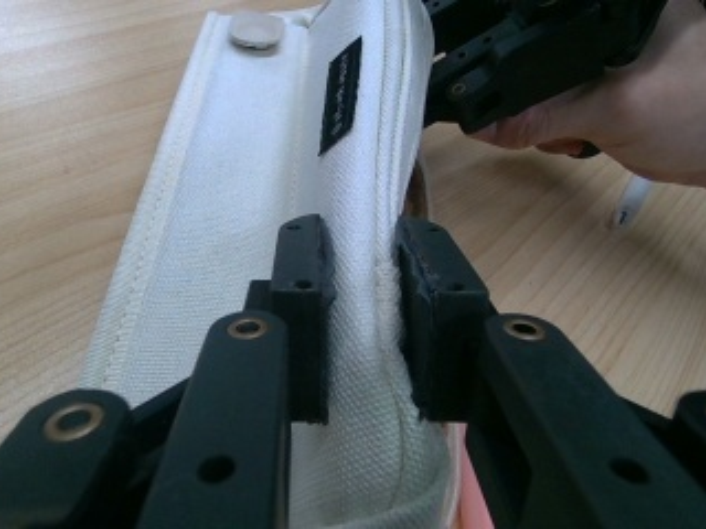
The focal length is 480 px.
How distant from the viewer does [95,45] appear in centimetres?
22.5

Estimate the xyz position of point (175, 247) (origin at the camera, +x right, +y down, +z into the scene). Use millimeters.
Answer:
(-65, -6, 171)

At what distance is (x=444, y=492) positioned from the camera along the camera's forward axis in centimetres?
9.6

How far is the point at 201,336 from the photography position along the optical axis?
0.514ft

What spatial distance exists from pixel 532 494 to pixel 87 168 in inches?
7.61

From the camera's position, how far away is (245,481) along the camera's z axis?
0.049 metres

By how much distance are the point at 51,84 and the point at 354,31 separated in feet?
0.458

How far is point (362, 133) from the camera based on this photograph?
0.425ft

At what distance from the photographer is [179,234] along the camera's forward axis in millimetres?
174

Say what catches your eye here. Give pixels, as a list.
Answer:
- white fabric (303, 166)

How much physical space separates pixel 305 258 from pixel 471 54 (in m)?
0.124

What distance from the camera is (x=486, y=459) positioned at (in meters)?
0.077

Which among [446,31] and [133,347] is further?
[446,31]

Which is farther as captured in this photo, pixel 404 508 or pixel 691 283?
pixel 691 283

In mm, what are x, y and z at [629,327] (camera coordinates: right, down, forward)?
(130, 30, 231)

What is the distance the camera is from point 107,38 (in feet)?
0.754

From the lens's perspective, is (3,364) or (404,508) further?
(3,364)

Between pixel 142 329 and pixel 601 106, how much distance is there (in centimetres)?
19.0
